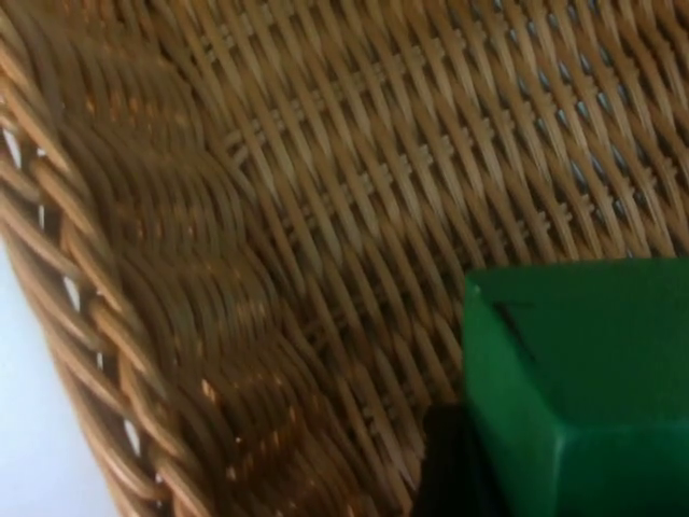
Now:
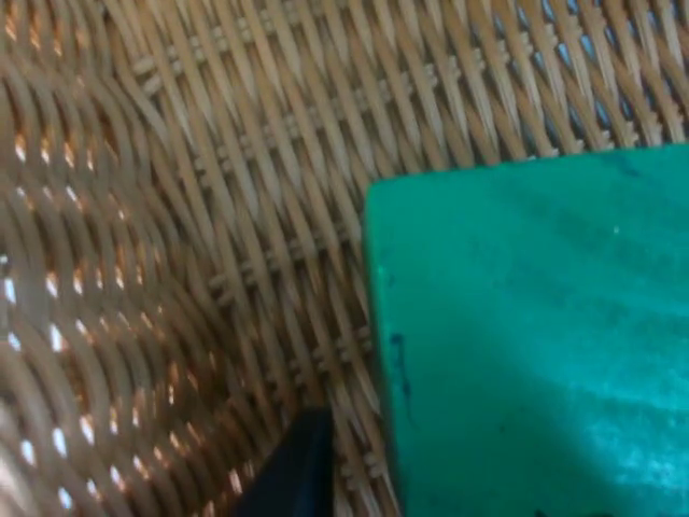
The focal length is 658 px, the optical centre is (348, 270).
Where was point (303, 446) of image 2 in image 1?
on the gripper
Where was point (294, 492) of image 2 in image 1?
on the gripper
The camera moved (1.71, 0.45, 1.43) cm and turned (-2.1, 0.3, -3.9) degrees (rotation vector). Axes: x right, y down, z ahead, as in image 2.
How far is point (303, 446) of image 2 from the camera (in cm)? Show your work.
Same point in image 1: it moves with the camera, so can't triangulate
Estimated depth ≈ 9.8 cm
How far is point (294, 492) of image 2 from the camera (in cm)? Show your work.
Same point in image 1: it moves with the camera, so can't triangulate
Estimated depth ≈ 8.4 cm
